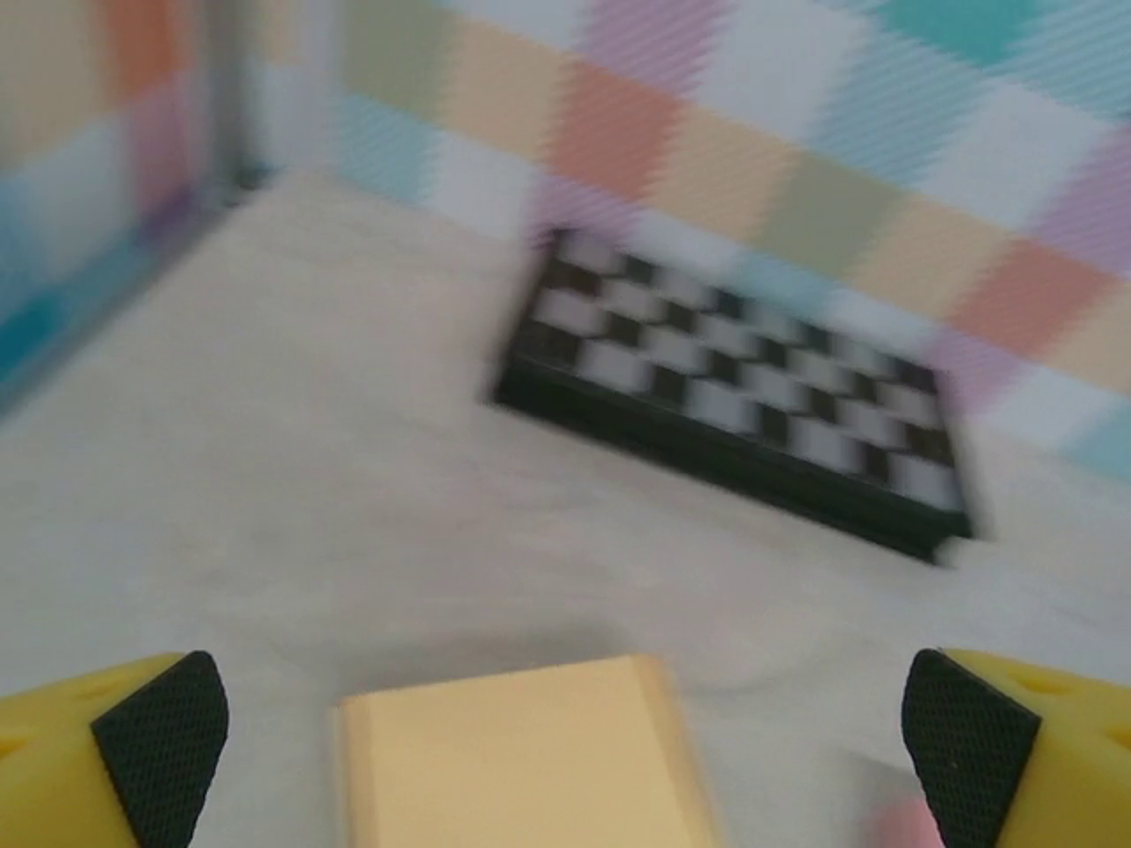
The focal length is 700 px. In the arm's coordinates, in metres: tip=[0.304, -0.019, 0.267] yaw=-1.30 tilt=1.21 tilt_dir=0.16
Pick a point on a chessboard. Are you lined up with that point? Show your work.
Chessboard: at (658, 363)
Spot straight below the gripper: below the picture
Gap right in the picture ≈ 0.133 m
Gap up in the picture ≈ 0.314 m
Picture right, in the arm's axes = (cos(yaw), sin(yaw)) = (cos(-1.30), sin(-1.30)) = (0.267, -0.964)
Picture up, in the arm's axes = (-sin(yaw), cos(yaw)) = (0.964, 0.267)
Move = gap right × picture right + gap up × picture up = 0.133 × (0.267, -0.964) + 0.314 × (0.964, 0.267) = (0.338, -0.044) m
Goal = tip + move = (0.304, -0.019) + (0.338, -0.044) = (0.642, -0.063) m
Distance to move = √(0.338² + (-0.044)²) = 0.341 m
Lined up (within 0.02 m)? 0.341 ≥ 0.02, so no
